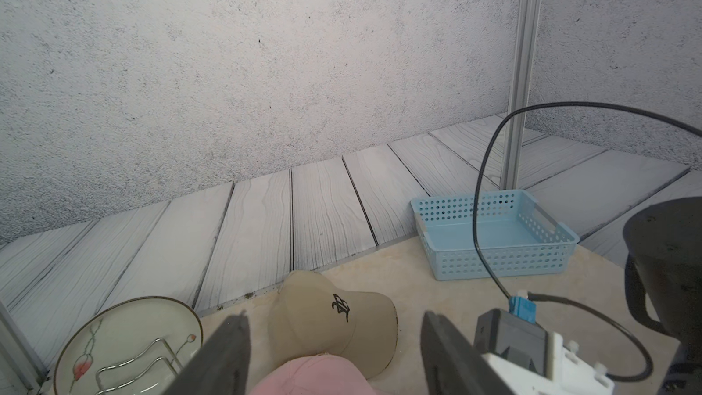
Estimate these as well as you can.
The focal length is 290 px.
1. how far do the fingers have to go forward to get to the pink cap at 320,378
6 in
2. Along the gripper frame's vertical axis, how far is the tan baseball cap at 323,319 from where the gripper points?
14 in down
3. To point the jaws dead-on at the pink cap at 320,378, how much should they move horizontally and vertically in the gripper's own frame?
0 in left, then 12 in down
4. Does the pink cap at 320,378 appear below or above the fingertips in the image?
below
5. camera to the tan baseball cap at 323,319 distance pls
19 in
